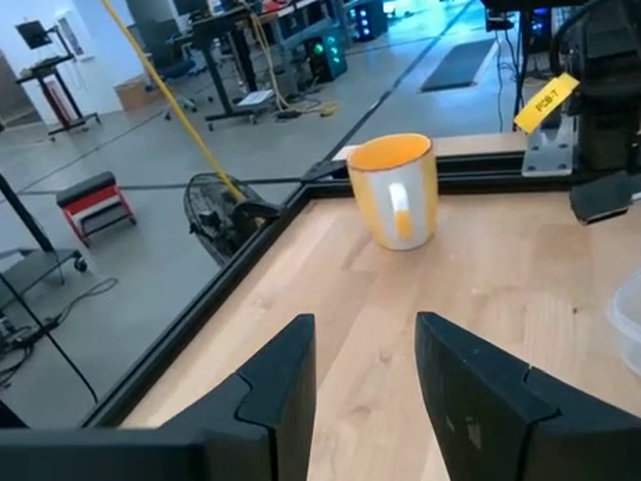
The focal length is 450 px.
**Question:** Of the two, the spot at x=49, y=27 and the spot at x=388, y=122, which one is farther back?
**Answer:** The spot at x=49, y=27

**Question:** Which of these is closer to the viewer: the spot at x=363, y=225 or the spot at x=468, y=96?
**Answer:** The spot at x=363, y=225

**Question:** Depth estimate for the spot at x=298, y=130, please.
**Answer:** 12.5 ft

